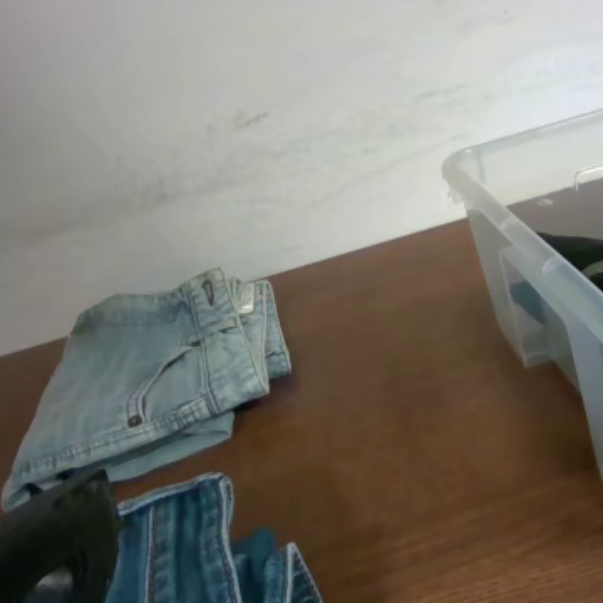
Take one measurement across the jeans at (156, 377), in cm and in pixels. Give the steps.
Actual size ≈ 19.6 cm
Opposite edges: (37, 409), (284, 344)
Apparent size = √((284 - 37)² + (409 - 344)²) = 255 px
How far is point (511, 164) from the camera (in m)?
0.384
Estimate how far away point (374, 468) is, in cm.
33.8
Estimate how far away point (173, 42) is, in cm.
51.8
